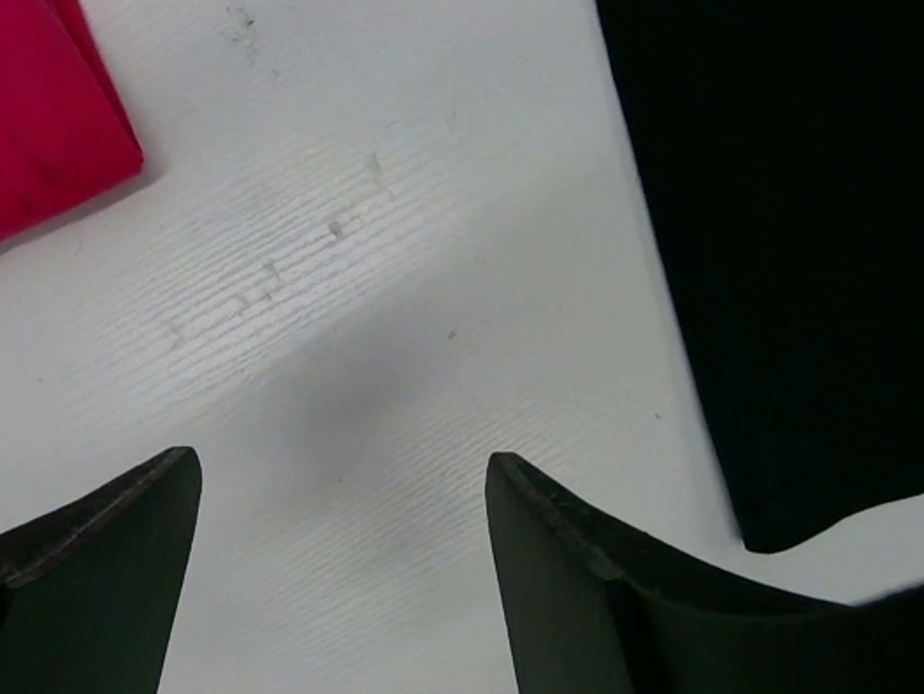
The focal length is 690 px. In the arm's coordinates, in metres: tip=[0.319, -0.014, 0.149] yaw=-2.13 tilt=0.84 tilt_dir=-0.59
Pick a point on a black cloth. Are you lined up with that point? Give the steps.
Black cloth: at (773, 76)
Spot straight below the gripper: (340, 413)
Gap right in the image ≈ 0.170 m
Gap up in the image ≈ 0.135 m
Image right, in the arm's axes = (cos(yaw), sin(yaw)) = (cos(-2.13), sin(-2.13)) = (-0.531, -0.848)
Image up, in the arm's axes = (-sin(yaw), cos(yaw)) = (0.848, -0.531)
Move = gap right × image right + gap up × image up = 0.170 × (-0.531, -0.848) + 0.135 × (0.848, -0.531) = (0.024, -0.216) m
Target = tip + move = (0.319, -0.014) + (0.024, -0.216) = (0.343, -0.230) m
Distance to move = √(0.024² + (-0.216)²) = 0.217 m
Lined up (within 0.02 m)? 0.217 ≥ 0.02, so no
